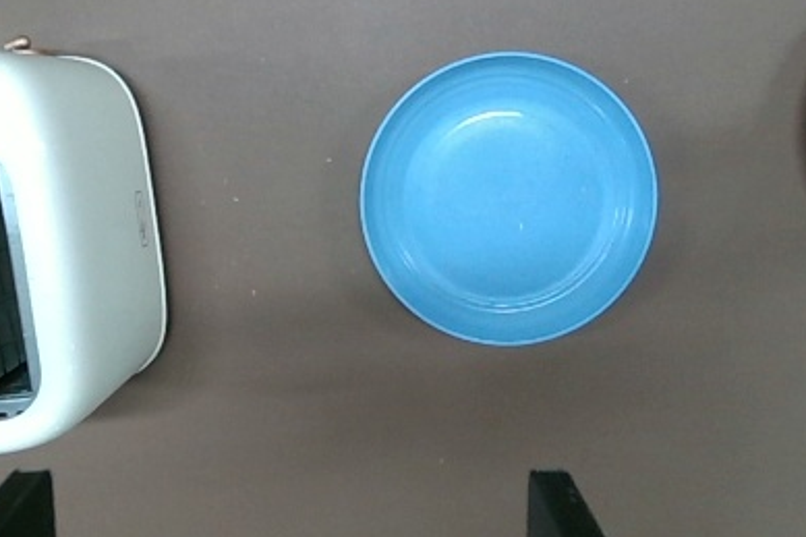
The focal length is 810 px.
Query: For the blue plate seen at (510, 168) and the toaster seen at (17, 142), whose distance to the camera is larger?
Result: the blue plate
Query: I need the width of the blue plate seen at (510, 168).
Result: 0.195 metres
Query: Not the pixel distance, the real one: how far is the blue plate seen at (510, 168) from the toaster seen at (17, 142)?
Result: 0.314 metres
